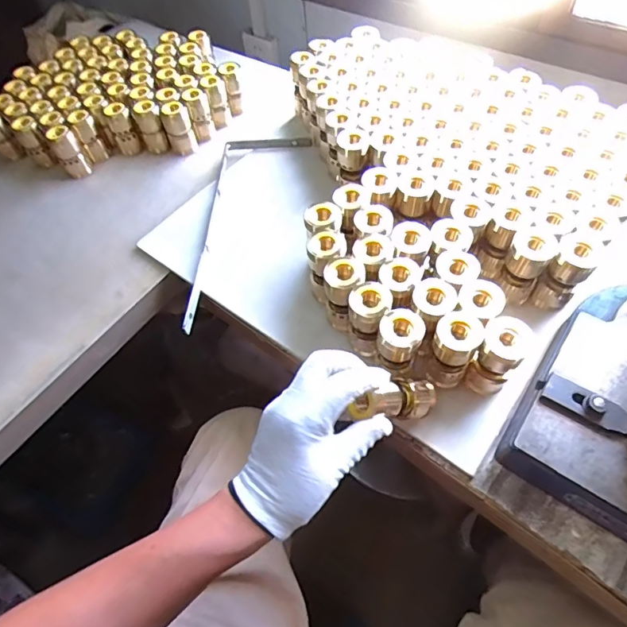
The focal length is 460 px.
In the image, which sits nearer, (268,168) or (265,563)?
(265,563)

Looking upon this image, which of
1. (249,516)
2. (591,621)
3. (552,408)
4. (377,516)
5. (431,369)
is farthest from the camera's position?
(377,516)

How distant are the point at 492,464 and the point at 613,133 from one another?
417 mm

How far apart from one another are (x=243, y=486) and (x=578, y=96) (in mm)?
625

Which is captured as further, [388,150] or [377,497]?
[377,497]

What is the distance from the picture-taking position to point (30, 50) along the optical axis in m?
1.206

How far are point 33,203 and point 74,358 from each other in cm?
30.0

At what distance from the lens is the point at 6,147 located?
2.471 ft

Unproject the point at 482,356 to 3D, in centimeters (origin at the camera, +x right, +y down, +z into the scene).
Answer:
(16.2, 4.1, 43.6)

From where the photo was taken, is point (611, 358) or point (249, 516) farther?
point (611, 358)

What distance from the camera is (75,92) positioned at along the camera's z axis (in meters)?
0.737

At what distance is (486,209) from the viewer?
494 mm

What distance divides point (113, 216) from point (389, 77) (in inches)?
17.44

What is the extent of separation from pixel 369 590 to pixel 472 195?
2.728ft

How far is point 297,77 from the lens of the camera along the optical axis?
68.5 centimetres

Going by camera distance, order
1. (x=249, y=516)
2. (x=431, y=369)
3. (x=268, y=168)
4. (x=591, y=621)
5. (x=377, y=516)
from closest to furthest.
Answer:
(x=249, y=516) → (x=431, y=369) → (x=591, y=621) → (x=268, y=168) → (x=377, y=516)

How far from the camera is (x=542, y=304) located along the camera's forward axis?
0.527 metres

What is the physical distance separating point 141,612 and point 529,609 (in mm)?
474

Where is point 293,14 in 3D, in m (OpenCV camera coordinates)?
(-0.040, -0.610, 0.924)

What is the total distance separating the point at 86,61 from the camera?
0.784 m

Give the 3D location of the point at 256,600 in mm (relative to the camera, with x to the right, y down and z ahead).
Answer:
(-65, 329, 529)

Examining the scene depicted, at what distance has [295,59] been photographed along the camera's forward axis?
692mm

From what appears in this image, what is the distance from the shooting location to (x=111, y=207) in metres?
0.674
